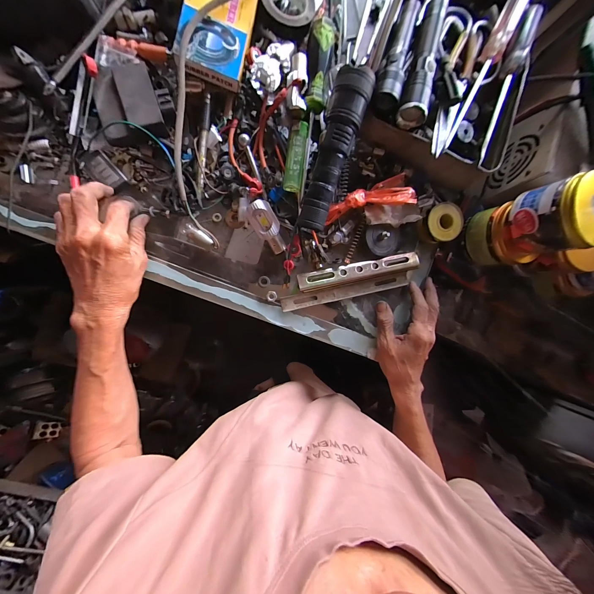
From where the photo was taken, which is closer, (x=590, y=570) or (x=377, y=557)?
(x=377, y=557)

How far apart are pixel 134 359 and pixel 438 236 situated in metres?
1.067

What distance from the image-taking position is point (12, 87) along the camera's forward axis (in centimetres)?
26.6

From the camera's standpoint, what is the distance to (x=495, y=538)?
20.8 centimetres

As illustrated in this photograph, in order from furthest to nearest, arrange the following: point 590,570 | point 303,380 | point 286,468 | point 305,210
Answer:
point 590,570, point 303,380, point 305,210, point 286,468

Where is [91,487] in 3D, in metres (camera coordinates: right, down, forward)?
(-0.190, 0.177, 0.232)

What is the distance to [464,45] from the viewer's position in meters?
0.331

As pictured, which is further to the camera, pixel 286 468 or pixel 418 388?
pixel 418 388

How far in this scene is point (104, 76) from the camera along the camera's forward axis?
29.4 centimetres

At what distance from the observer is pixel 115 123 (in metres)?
0.289

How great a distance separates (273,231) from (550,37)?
1.741 ft

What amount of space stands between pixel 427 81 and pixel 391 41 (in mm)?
70

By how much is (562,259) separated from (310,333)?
35.1 cm

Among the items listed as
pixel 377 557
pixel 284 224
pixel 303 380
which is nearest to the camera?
pixel 377 557

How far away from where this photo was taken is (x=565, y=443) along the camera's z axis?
1.710m

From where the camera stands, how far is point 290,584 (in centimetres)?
14.8

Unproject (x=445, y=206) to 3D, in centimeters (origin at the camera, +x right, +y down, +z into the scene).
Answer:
(20.7, -12.6, 34.9)

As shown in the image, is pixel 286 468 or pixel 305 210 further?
pixel 305 210

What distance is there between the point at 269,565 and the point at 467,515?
181mm

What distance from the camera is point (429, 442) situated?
1.232 feet

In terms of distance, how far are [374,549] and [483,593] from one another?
0.078m

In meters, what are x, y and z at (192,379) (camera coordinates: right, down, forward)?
(-0.454, 0.357, 1.089)

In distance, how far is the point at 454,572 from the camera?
0.178 metres
